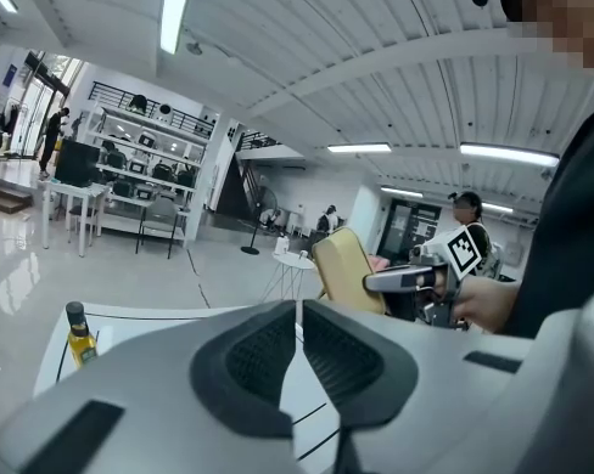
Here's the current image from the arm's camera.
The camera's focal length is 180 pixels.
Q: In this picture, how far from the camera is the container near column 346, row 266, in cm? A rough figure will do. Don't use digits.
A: Twenty-eight centimetres
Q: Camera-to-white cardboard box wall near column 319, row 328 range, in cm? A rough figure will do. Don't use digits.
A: Not in view
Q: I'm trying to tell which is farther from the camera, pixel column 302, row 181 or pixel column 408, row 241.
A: Pixel column 302, row 181
